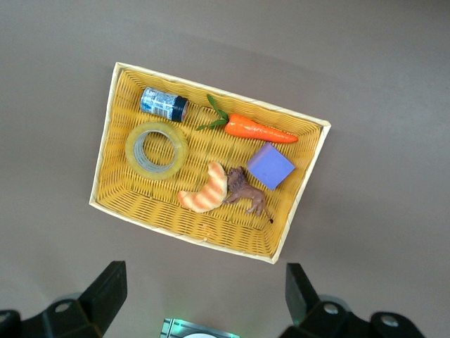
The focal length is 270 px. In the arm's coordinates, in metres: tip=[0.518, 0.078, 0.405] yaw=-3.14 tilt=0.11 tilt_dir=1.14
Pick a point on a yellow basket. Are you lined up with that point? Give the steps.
Yellow basket: at (103, 176)
Where the gripper would land: (228, 156)
Offset right in the image ≈ -0.237 m
Offset up in the image ≈ -0.027 m
Image right, in the arm's axes = (cos(yaw), sin(yaw)) = (cos(-3.14), sin(-3.14)) = (-1.000, -0.002)
Image up, in the arm's axes = (-sin(yaw), cos(yaw)) = (0.002, -1.000)
Move = offset right × image right + offset up × image up = -0.237 × (-1.000, -0.002) + (-0.027) × (0.002, -1.000) = (0.237, 0.027) m
Goal = tip + move = (0.518, 0.078) + (0.237, 0.027) = (0.755, 0.105) m
Length of the move = √(0.237² + 0.027²) = 0.239 m
Lined up (within 0.02 m)? 0.239 ≥ 0.02, so no
